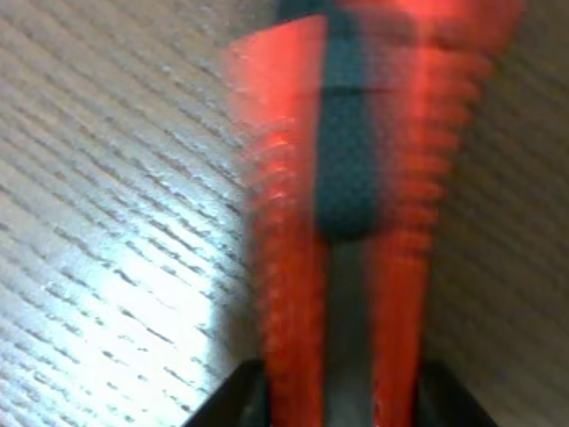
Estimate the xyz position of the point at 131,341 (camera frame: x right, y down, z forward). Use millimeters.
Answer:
(-27, 23, 100)

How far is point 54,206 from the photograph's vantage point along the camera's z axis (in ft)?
0.32

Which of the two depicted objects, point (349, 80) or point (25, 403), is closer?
point (349, 80)

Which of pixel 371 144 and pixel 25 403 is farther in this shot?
pixel 25 403

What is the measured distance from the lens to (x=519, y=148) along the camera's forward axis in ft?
0.28

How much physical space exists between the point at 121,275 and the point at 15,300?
2.0cm

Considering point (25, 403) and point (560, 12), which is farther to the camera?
point (25, 403)

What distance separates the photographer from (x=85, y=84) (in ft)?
0.31

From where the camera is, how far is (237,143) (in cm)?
9.2

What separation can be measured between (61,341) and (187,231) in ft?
0.10

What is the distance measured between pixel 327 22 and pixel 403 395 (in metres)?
0.06

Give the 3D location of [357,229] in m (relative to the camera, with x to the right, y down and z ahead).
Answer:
(0.012, 0.003, 0.086)

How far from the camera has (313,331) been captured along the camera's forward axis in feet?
0.30

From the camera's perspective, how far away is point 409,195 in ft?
0.28

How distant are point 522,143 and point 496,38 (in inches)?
0.71

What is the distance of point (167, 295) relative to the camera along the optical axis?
98mm

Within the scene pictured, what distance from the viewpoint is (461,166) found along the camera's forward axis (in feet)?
0.29

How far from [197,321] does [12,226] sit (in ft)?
0.12

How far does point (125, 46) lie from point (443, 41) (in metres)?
0.05

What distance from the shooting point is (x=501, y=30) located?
0.08m

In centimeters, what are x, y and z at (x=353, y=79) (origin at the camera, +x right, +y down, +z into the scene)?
(1.1, -2.1, 8.1)
